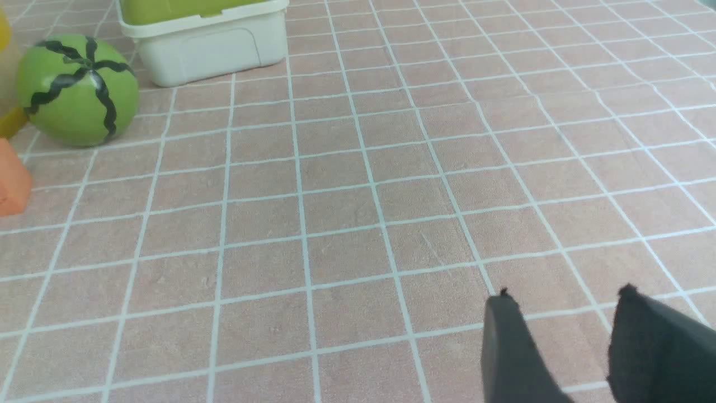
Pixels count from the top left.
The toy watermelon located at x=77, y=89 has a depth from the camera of 33.4 cm.
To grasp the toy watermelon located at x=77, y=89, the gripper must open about 7.4 cm.
